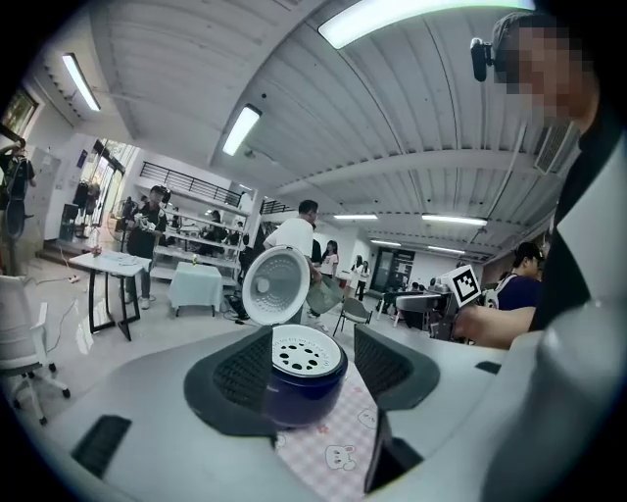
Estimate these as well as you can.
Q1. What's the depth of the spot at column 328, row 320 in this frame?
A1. About 3.08 meters from the camera.

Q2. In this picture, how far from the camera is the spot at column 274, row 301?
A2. Close to 0.48 meters.

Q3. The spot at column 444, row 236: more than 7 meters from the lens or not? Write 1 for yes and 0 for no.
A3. 0

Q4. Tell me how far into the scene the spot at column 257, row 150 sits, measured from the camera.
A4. Roughly 2.28 meters.

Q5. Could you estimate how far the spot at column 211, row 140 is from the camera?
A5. Estimated at 1.92 meters.

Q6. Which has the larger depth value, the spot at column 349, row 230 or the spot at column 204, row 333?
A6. I think the spot at column 349, row 230.

